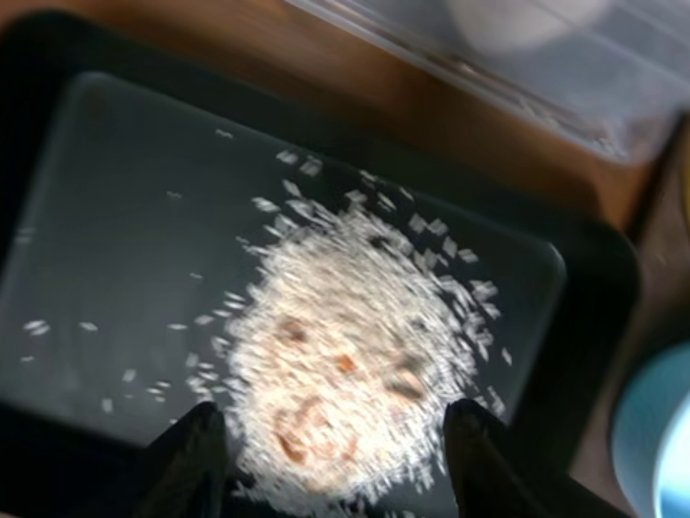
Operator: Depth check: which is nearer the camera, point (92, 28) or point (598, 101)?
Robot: point (92, 28)
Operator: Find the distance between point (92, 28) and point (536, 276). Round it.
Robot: 22 cm
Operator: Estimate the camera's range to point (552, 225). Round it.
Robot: 21 cm
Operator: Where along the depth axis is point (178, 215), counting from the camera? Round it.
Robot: 21 cm
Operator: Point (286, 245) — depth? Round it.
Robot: 21 cm
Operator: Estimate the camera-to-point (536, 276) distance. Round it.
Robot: 23 cm
